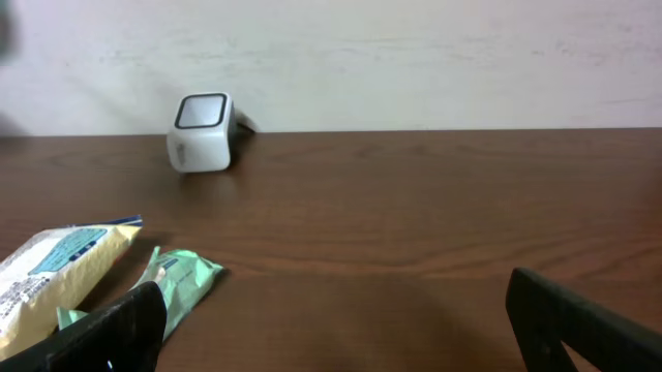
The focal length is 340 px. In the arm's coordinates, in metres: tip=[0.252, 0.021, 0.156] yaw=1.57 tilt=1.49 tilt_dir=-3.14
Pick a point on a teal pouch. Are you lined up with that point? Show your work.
Teal pouch: pixel (182, 273)
Spot straight below the gripper: below the picture
Error right in the picture ≈ -0.131 m
Error up in the picture ≈ 0.146 m
Picture right, in the arm's axes = (cos(yaw), sin(yaw)) = (cos(1.57), sin(1.57)) = (0.001, 1.000)
Picture up, in the arm's axes = (-sin(yaw), cos(yaw)) = (-1.000, 0.001)
Move = error right * picture right + error up * picture up = -0.131 * (0.001, 1.000) + 0.146 * (-1.000, 0.001) = (-0.146, -0.131) m
New position = tip + move = (0.252, 0.021) + (-0.146, -0.131) = (0.106, -0.110) m
Distance to move = sqrt((-0.146)^2 + (-0.131)^2) = 0.196 m
Lined up (within 0.02 m)? 0.196 >= 0.02, so no
